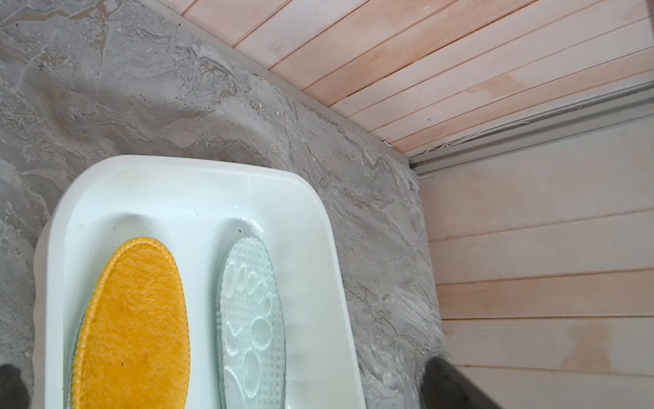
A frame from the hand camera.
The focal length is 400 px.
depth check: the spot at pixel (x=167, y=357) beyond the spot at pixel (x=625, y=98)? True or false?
false

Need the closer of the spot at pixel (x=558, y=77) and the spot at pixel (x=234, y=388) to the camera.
the spot at pixel (x=234, y=388)

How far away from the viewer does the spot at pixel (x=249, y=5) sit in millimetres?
389 mm

